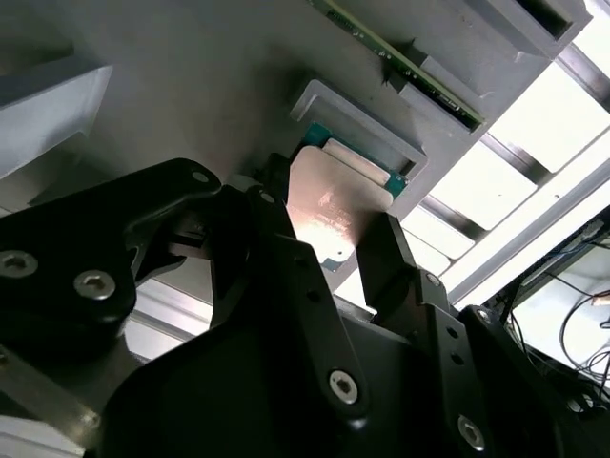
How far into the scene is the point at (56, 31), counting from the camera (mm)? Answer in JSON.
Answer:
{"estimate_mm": 141}
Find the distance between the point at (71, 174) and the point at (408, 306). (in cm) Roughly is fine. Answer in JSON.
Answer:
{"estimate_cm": 16}
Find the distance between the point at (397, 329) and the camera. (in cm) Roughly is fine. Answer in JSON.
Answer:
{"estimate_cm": 11}
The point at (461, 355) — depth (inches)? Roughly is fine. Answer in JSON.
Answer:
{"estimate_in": 3}
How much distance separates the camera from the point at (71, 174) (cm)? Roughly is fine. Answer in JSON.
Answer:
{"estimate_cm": 17}
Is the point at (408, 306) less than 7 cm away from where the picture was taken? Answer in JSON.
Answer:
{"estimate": false}
